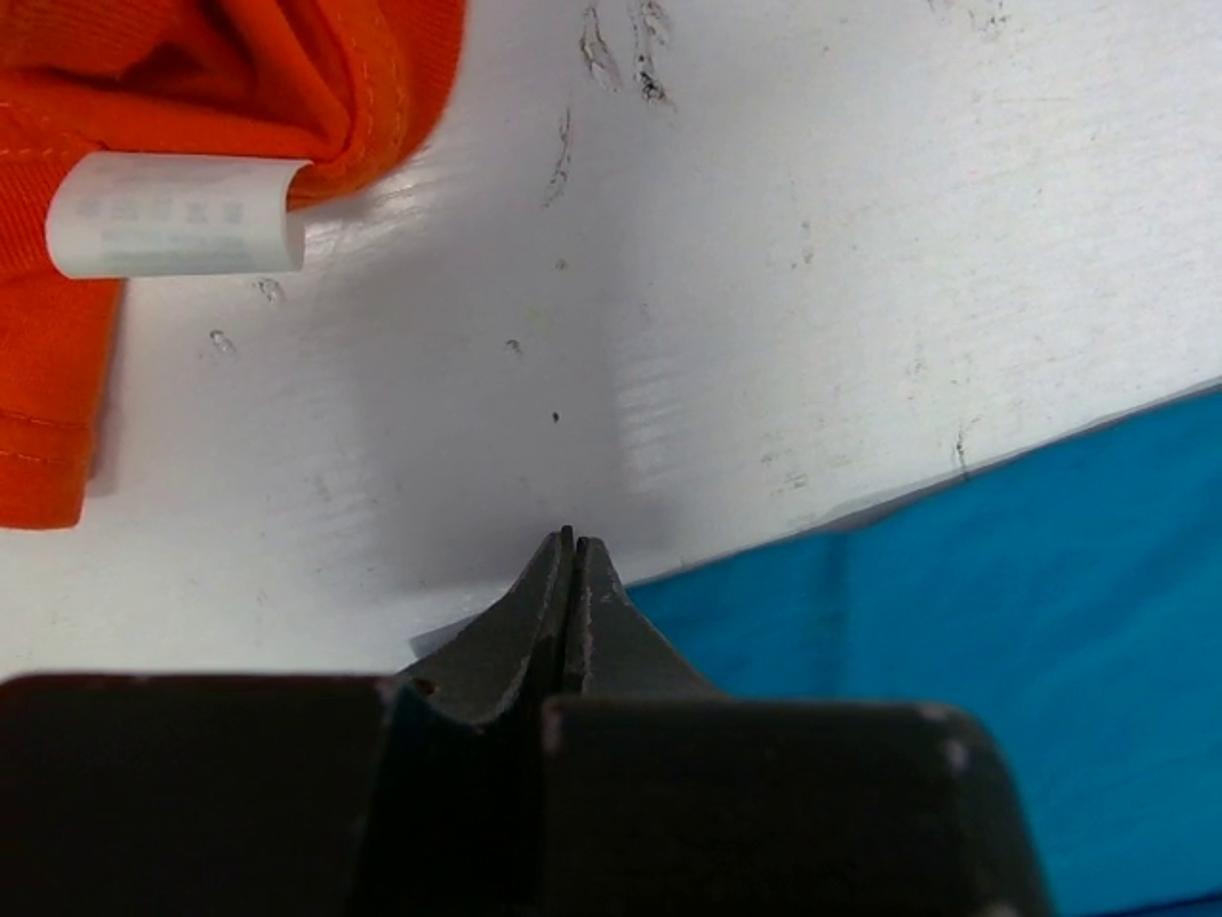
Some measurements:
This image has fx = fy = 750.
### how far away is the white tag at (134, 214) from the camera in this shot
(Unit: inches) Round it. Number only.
3

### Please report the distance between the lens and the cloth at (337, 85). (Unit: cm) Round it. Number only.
9

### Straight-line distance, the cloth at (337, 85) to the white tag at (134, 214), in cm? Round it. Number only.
3

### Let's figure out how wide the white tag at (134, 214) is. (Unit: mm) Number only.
14

